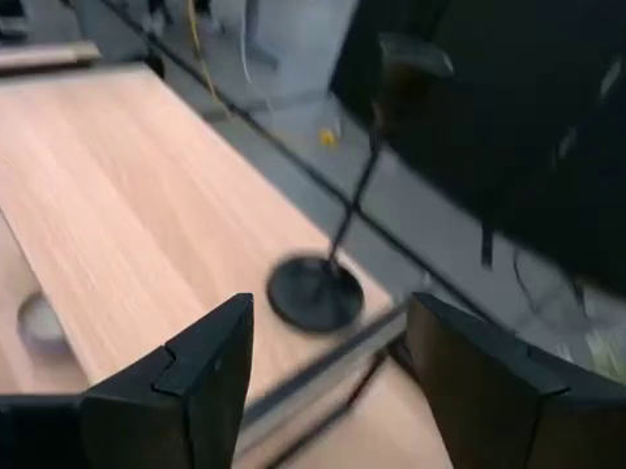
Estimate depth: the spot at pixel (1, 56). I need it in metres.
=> Its depth is about 0.673 metres.
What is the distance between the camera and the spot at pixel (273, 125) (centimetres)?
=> Close to 243.1 centimetres.
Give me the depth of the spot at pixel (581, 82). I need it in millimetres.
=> It's roughly 1781 millimetres from the lens.
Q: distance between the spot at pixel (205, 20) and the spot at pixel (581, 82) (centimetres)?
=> It's about 264.4 centimetres.
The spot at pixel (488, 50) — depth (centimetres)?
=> Maybe 197.5 centimetres.
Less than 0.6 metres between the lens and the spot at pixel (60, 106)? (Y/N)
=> Y
